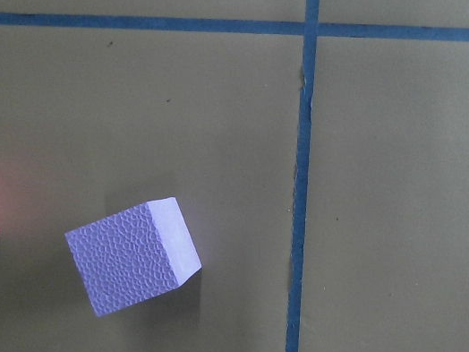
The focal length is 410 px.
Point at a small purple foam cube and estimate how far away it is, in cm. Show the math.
Pixel: (134, 254)
Edges: (82, 275), (189, 234)
Apparent size = √((189 − 82)² + (275 − 234)²) = 115 px
Actual size ≈ 8.0 cm
Depth = focal length × actual size / apparent size = 410 × 8.0 / 115 = 28.5 cm
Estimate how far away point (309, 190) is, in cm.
33.1
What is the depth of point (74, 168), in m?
0.337
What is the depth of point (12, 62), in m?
0.337
